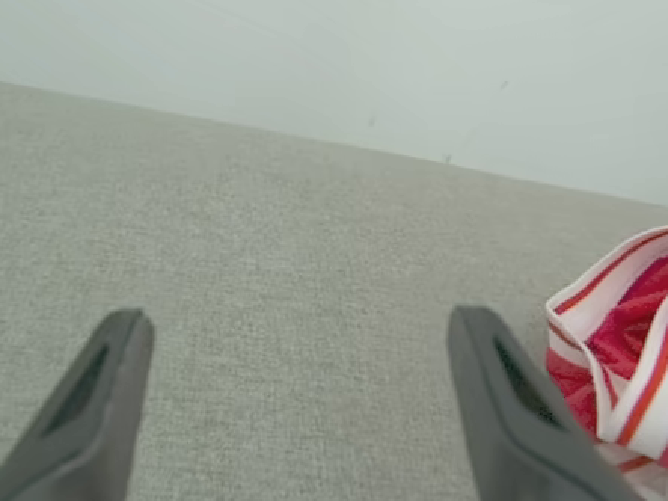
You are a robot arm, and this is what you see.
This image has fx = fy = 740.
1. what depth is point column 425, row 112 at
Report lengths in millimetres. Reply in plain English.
The estimated depth of point column 425, row 112 from the camera is 745 mm.
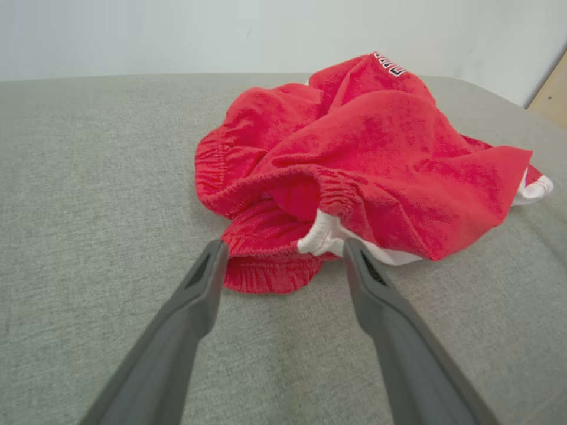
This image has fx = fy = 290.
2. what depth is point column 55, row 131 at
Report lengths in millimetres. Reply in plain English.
The estimated depth of point column 55, row 131 from the camera is 209 mm.
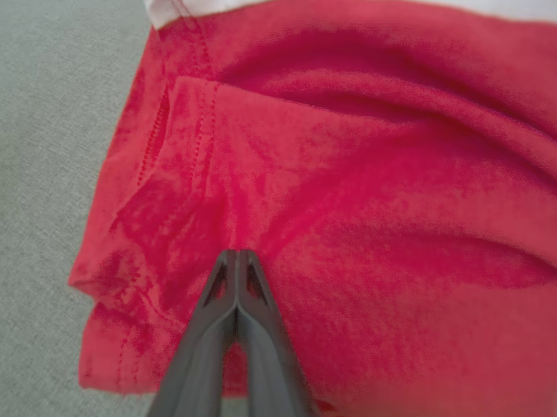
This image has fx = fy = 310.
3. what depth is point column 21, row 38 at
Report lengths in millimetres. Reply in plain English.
The estimated depth of point column 21, row 38 from the camera is 217 mm.
